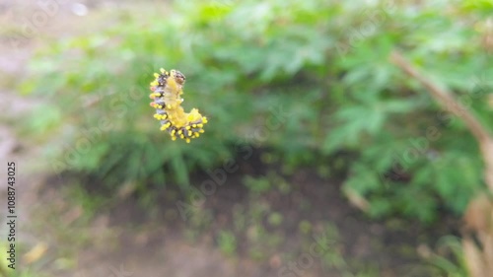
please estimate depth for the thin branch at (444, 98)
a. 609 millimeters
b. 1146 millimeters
b

